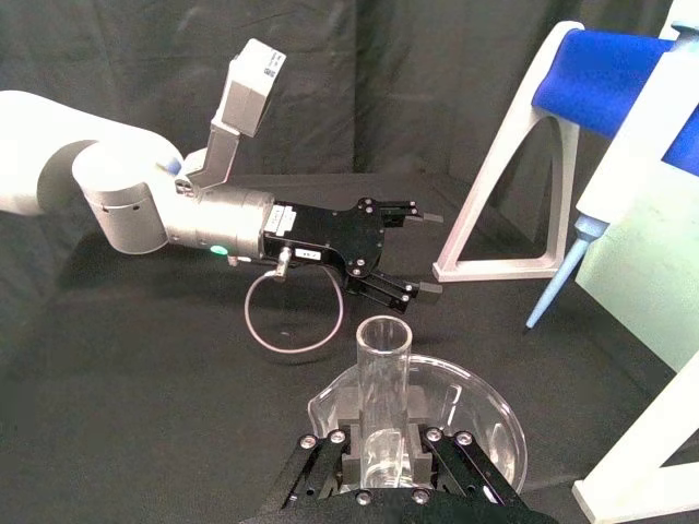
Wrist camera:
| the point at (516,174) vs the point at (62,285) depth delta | 0.37 meters |
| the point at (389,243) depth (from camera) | 0.58 meters |
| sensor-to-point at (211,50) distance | 0.65 meters |
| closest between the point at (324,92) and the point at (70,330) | the point at (70,330) |
